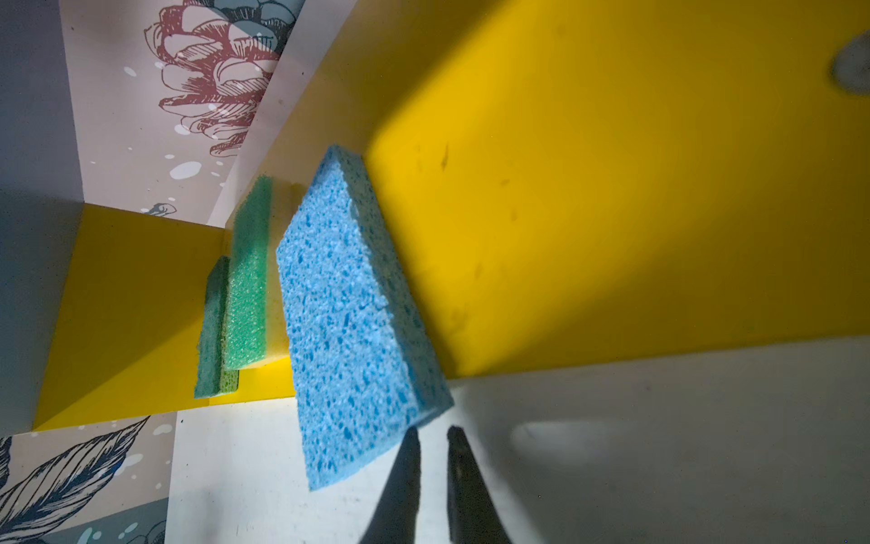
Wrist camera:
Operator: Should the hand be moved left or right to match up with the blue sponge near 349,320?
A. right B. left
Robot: B
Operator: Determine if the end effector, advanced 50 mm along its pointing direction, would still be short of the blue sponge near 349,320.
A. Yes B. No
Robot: B
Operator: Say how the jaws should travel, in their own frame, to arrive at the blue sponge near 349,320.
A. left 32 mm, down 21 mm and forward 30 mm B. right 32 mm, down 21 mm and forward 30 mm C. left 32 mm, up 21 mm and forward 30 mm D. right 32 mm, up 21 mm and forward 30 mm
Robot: C
